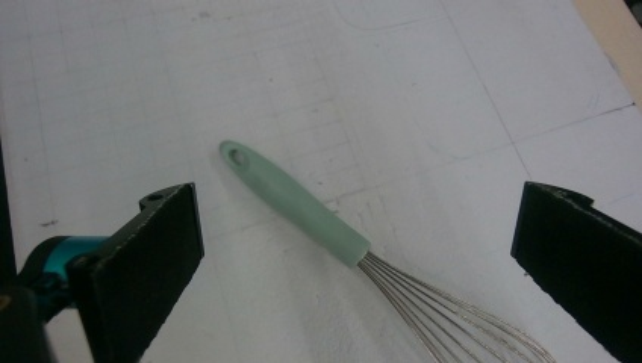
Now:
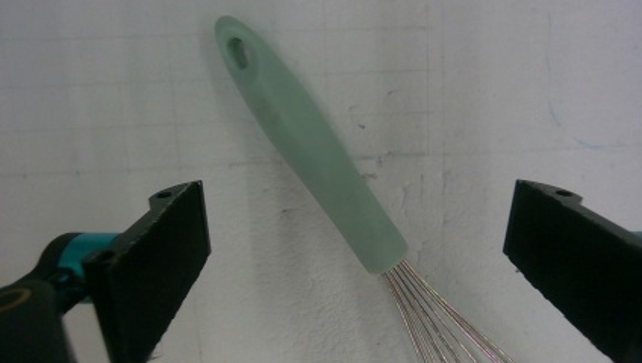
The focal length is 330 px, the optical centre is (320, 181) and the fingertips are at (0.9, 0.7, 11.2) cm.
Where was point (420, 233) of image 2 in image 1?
[380, 241]
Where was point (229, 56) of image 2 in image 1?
[230, 160]
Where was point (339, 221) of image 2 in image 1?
[322, 240]
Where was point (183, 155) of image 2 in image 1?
[210, 229]
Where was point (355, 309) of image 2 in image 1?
[354, 311]
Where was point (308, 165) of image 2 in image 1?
[292, 209]
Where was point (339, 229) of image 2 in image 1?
[321, 244]
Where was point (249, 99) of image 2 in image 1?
[246, 180]
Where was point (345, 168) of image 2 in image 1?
[316, 205]
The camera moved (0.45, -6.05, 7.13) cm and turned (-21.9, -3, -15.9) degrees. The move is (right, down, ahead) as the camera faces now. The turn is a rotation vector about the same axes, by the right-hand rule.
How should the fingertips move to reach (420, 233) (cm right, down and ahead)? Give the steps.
Same point in image 1: (380, 241)
Lens distortion: small
With the camera's turn undone = (380, 241) rotated by (21.9, 3, 15.9) degrees = (396, 132)
Disparity in y = 132 - 233 = -101 px
Pixels from centre = 132 - 181 = -49 px
Depth = (focal length · move down - pixels from centre · move ahead) / disparity = (330 · (-6.05) - (-49) · 7.13) / (-101) = (-1996.5 - (-349.37)) / (-101) = -1647.13 / (-101) = 16.3 cm
Right of the camera = (x - centre x) · depth / focal length = (420 - 320) · 16.3 / 330 = 4.9 cm
Down from the camera = (y - centre y) · depth / focal length = (233 - 181) · 16.3 / 330 = 2.6 cm
From the fingertips = (right, down, depth) - fingertips = (4.9, 2.6, 16.3) - (0.9, 0.7, 11.2) = (4.0, 1.9, 5.1) cm
Between the fingers? no
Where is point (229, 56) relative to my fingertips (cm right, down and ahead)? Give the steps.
Same point in image 1: (230, 160)
Lens distortion: small
With the camera's turn undone = (230, 160) rotated by (21.9, 3, 15.9) degrees = (268, 1)
Disparity in y = 1 - 56 = -55 px
Pixels from centre = 1 - 181 = -180 px
Depth = (focal length · move down - pixels from centre · move ahead) / disparity = (330 · (-6.05) - (-180) · 7.13) / (-55) = (-1996.5 - (-1283.4)) / (-55) = -713.1 / (-55) = 13.0 cm
Right of the camera = (x - centre x) · depth / focal length = (229 - 320) · 13.0 / 330 = -3.6 cm
Down from the camera = (y - centre y) · depth / focal length = (56 - 181) · 13.0 / 330 = -4.9 cm
From the fingertips = (right, down, depth) - fingertips = (-3.6, -4.9, 13.0) - (0.9, 0.7, 11.2) = (-4.5, -5.6, 1.8) cm
Between the fingers? no
